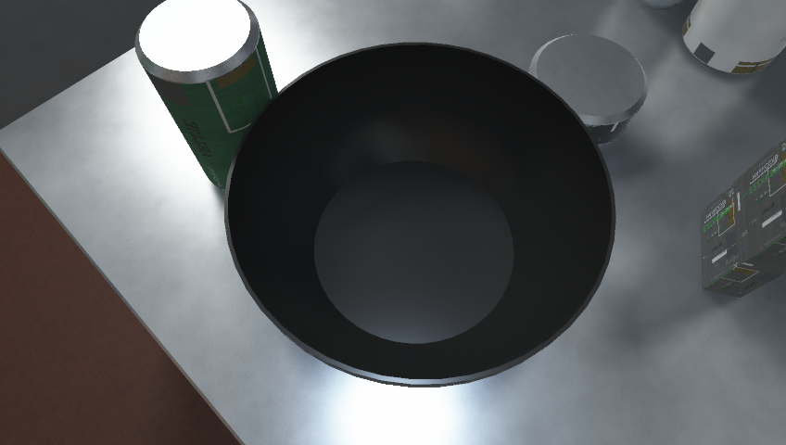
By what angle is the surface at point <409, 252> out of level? 0°.
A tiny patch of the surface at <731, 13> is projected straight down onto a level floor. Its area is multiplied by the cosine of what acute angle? 90°.
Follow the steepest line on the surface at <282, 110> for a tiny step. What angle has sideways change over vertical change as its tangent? 6°.
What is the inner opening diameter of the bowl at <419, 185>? 20.1cm.
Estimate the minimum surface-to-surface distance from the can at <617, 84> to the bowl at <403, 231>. 4.3cm.
